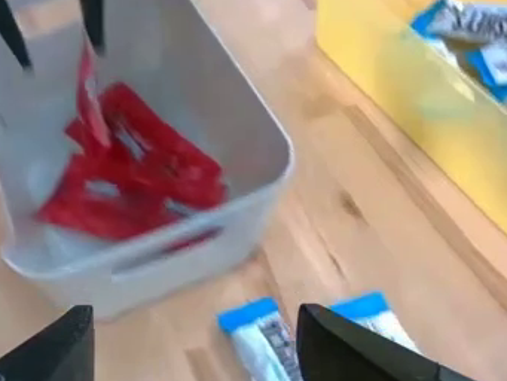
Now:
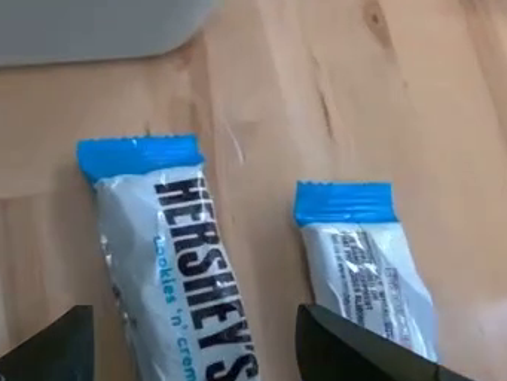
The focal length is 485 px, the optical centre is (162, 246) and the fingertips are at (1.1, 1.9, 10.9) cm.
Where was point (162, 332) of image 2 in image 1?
out of view
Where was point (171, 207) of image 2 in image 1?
[268, 335]
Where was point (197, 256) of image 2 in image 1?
[286, 355]
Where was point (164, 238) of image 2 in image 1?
[269, 351]
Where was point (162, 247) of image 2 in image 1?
[270, 356]
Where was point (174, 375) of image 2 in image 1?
out of view
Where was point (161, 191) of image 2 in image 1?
[261, 328]
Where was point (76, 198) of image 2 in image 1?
[224, 345]
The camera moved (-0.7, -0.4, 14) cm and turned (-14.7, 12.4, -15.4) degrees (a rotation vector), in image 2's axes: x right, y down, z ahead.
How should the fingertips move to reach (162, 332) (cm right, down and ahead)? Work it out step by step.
Same point in image 1: out of view, so can't triangulate
Depth by eye ≈ 11.1 cm
Right of the camera = (x - centre x) × depth / focal length = (162 - 162) × 11.1 / 485 = 0.0 cm
Down from the camera = (y - centre y) × depth / focal length = (332 - 246) × 11.1 / 485 = 2.0 cm
From the fingertips = (right, down, depth) - fingertips = (0.0, 2.0, 11.1) - (1.1, 1.9, 10.9) = (-1.1, 0.1, 0.2) cm
Between the fingers? yes
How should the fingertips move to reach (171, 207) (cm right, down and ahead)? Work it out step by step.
Same point in image 1: (268, 335)
Lens distortion: small, but the shift is too small to rely on once the turn is undone
Depth by eye ≈ 11.8 cm
Right of the camera = (x - centre x) × depth / focal length = (171 - 162) × 11.8 / 485 = 0.2 cm
Down from the camera = (y - centre y) × depth / focal length = (207 - 246) × 11.8 / 485 = -0.9 cm
From the fingertips = (right, down, depth) - fingertips = (0.2, -0.9, 11.8) - (1.1, 1.9, 10.9) = (-0.9, -2.8, 0.9) cm
Between the fingers? no
